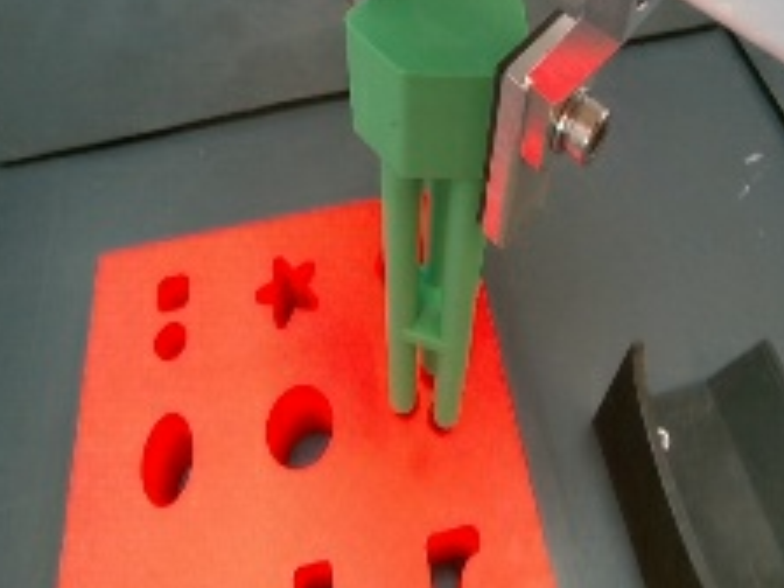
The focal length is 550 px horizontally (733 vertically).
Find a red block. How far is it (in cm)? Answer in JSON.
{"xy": [190, 526], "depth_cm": 26.8}
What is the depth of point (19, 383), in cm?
35.5
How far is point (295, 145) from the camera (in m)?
0.445
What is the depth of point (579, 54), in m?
0.109
